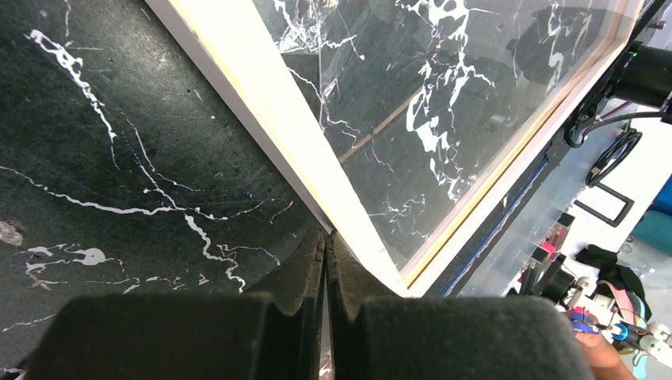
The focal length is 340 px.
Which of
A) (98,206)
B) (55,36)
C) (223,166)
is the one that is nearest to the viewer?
(55,36)

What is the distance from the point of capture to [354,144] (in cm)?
15.5

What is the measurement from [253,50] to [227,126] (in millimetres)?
25

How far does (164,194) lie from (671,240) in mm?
2891

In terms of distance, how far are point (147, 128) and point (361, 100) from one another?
84 millimetres

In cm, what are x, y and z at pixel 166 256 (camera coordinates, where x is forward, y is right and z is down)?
(11.6, -5.6, 2.2)

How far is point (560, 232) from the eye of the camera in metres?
0.815

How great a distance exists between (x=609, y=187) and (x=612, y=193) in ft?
0.200

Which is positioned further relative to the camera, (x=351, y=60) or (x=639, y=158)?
(x=639, y=158)

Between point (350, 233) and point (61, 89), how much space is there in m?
0.129

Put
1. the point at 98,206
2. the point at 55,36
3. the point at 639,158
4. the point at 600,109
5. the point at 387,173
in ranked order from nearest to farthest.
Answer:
the point at 55,36, the point at 98,206, the point at 387,173, the point at 600,109, the point at 639,158

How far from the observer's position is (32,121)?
0.075 meters

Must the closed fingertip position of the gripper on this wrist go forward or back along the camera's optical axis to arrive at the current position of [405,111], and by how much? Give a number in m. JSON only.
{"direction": "forward", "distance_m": 0.019}

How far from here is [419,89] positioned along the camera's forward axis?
0.549 ft

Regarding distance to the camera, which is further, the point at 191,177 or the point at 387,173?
the point at 387,173

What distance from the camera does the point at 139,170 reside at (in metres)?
0.096

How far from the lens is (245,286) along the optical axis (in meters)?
0.151

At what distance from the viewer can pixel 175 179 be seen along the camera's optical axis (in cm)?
10.5

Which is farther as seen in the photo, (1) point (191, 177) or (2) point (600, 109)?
(2) point (600, 109)

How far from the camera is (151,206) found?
10.4 cm

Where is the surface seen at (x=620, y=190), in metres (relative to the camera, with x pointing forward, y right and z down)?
(2.025, 1.745, -0.018)

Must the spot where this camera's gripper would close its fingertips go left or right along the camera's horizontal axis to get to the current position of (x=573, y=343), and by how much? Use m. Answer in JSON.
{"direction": "right", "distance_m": 0.024}

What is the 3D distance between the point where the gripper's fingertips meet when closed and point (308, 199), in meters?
0.016

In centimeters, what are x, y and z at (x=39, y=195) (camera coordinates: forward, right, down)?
(8.3, -7.1, 0.1)

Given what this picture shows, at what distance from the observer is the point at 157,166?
99 mm

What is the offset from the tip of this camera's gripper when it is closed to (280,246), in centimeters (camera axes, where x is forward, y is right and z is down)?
(0.4, -2.0, 0.6)

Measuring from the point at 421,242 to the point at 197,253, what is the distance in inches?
7.29
